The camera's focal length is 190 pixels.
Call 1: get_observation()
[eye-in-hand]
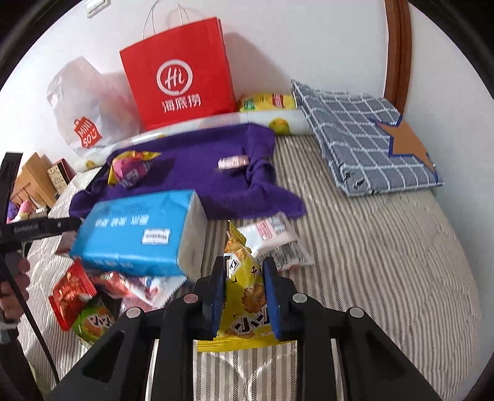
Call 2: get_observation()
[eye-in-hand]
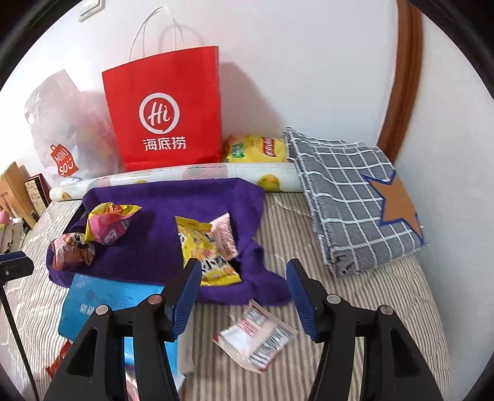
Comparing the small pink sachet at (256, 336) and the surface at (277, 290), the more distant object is the surface at (277, 290).
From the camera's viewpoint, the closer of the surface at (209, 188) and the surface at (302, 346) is the surface at (302, 346).
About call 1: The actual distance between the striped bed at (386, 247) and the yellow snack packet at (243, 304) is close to 18.5 cm.
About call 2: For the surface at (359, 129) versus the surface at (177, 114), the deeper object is the surface at (359, 129).
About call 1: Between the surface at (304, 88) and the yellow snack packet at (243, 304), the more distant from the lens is the surface at (304, 88).
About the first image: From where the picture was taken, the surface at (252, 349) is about 13.1 cm away.
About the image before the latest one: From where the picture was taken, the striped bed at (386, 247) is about 17.7 cm away.
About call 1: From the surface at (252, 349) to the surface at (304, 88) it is 42.8 cm.
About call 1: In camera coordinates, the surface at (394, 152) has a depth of 24.9 cm.
